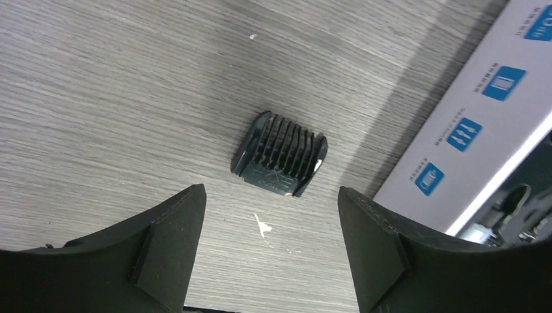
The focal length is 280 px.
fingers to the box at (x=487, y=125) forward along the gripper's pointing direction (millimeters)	17
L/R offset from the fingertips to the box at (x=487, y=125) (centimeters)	right 10.7
